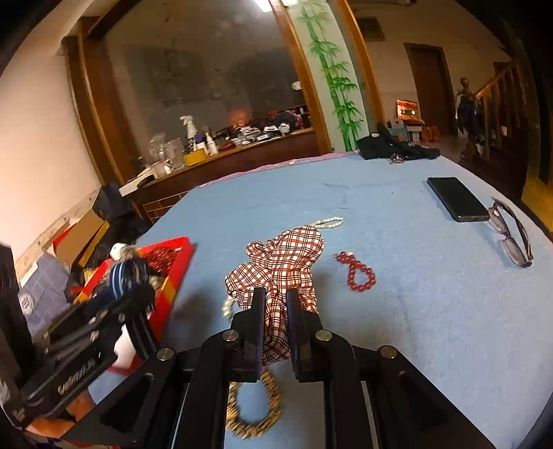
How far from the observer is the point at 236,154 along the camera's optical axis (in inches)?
33.27

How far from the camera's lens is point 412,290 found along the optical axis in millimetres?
181

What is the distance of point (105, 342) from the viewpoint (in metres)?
0.081

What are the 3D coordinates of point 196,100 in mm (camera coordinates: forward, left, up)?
(883, 397, 718)

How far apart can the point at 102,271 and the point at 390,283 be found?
565mm

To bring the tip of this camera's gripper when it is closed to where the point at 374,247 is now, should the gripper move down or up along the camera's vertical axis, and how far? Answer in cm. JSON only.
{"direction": "up", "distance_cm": 2.4}

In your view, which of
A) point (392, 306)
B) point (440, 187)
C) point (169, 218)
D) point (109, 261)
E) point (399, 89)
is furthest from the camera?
point (399, 89)

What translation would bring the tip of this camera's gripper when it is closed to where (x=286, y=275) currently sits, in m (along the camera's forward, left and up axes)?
(0.004, -0.008, 0.013)

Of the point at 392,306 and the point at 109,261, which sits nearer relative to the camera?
the point at 392,306

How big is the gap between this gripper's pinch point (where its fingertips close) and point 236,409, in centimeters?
11.2

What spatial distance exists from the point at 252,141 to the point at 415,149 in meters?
0.628

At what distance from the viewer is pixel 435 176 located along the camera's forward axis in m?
0.358

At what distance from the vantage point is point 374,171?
1.512ft

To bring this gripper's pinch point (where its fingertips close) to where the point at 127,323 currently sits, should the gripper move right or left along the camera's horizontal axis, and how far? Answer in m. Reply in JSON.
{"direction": "left", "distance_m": 0.111}

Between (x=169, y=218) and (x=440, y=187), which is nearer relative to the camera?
(x=440, y=187)

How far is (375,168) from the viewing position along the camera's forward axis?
1.571 feet

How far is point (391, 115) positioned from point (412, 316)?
14.672 ft

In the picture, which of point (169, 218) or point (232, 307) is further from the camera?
point (169, 218)

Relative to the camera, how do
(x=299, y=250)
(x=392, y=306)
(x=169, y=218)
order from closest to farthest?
(x=299, y=250) → (x=392, y=306) → (x=169, y=218)

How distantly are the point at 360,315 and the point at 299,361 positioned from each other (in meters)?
0.141

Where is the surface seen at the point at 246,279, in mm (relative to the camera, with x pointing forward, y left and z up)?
(139, 17, -27)

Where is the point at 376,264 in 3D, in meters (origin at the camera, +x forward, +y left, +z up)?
(0.229, -0.123, -0.031)

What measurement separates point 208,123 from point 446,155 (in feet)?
10.967

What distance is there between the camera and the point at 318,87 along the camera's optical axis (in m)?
0.752

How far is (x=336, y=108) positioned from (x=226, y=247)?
0.830 meters

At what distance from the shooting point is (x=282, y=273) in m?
0.134

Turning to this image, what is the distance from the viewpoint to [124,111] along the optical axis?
976mm
